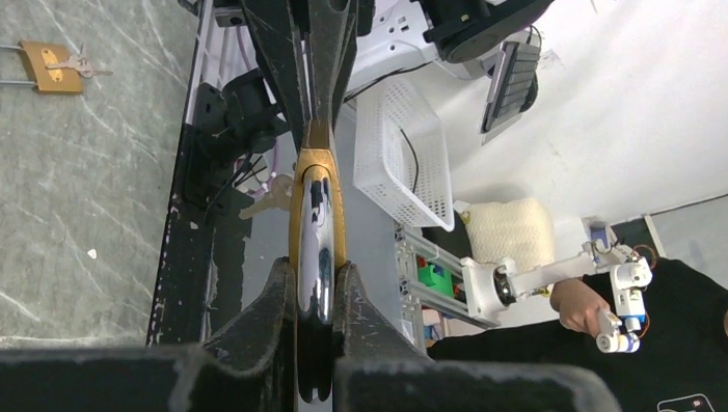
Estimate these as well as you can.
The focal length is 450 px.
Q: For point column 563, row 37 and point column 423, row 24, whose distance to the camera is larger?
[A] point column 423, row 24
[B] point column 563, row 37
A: [B]
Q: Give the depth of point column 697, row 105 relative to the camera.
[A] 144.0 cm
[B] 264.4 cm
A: [A]
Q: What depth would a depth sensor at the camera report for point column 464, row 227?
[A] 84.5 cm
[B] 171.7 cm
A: [B]
